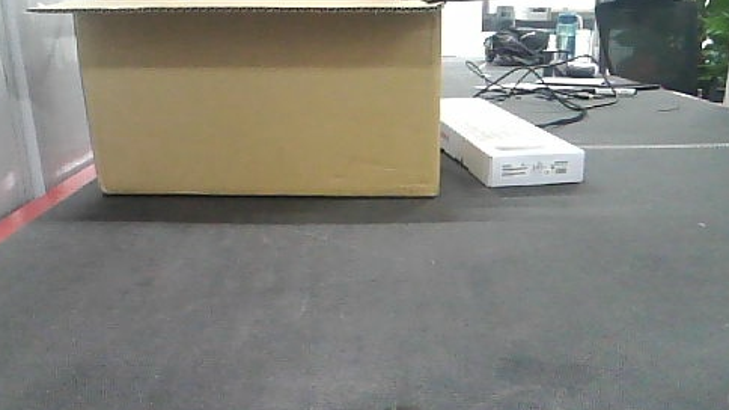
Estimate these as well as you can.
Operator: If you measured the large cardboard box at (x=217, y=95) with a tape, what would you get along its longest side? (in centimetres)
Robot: Roughly 43.6 cm
